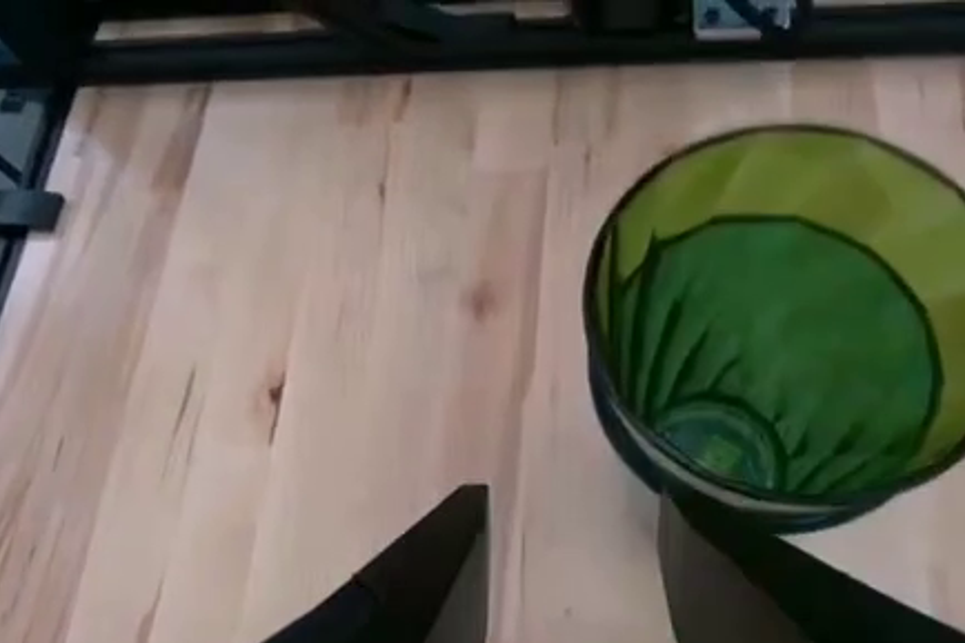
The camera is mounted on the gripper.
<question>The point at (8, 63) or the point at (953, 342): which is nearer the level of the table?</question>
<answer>the point at (8, 63)</answer>
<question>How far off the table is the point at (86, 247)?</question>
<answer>0 mm</answer>
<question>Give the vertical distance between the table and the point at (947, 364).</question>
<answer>173 mm</answer>
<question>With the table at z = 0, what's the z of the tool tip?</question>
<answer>225 mm</answer>
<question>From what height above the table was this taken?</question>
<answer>335 mm</answer>
